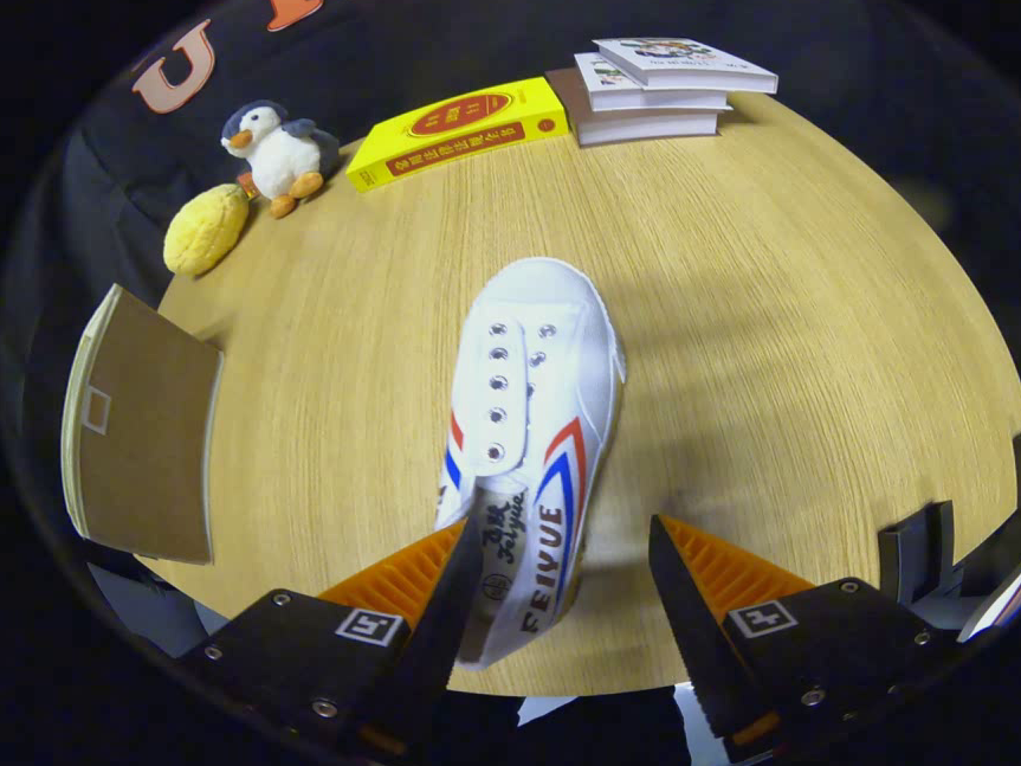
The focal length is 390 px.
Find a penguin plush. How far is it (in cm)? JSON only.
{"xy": [279, 153], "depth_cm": 33.8}
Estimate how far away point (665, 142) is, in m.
0.316
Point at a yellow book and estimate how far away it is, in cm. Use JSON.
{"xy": [457, 132], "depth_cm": 33.3}
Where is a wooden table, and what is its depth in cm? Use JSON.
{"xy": [794, 342], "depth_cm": 20.9}
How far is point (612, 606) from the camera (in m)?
0.163
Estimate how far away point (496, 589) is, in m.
0.134
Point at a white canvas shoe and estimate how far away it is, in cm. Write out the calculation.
Position in the image: (534, 401)
Endpoints: (445, 453), (597, 477)
Span in the image = sqrt((597 - 445)^2 + (477 - 453)^2) = 154 px
True span: about 6.7 cm
Depth = focal length * true span / span in the image = 390 * 6.7 / 154 = 17.0 cm
